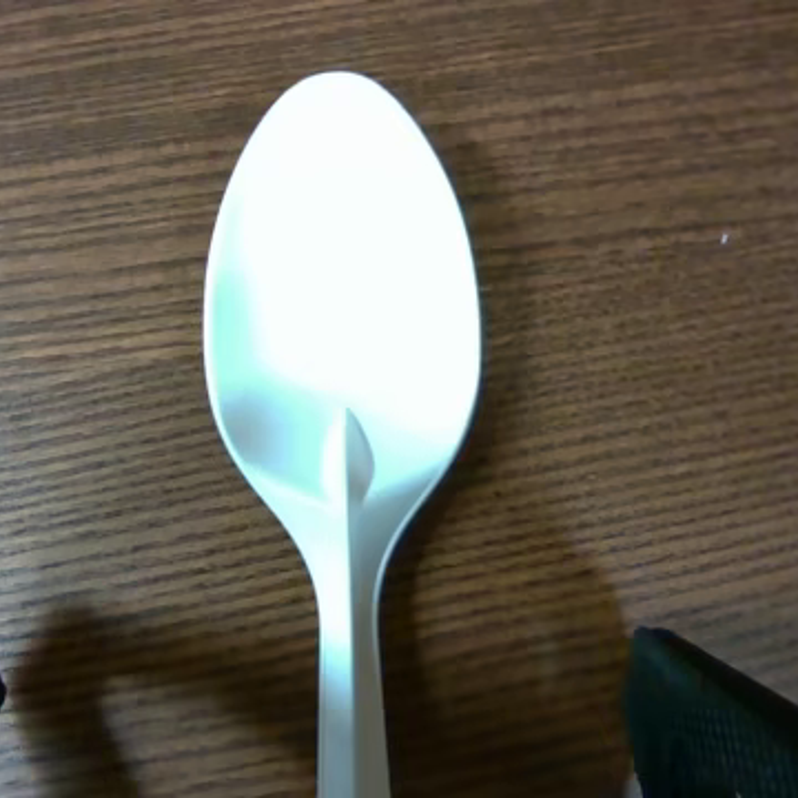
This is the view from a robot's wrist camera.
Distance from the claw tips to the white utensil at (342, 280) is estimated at 5 centimeters.
